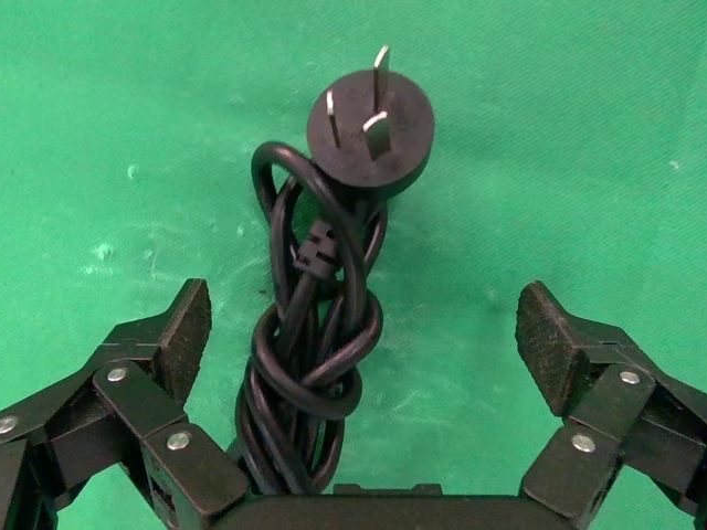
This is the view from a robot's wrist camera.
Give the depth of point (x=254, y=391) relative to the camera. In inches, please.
About 5.8 in.
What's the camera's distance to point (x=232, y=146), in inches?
6.7 in.
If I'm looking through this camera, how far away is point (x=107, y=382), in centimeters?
10.2 cm from the camera.
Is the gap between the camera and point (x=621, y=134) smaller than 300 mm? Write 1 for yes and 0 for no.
1
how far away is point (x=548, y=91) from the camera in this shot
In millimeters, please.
Roughly 173 mm from the viewpoint.
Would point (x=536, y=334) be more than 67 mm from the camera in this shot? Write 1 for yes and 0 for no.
1
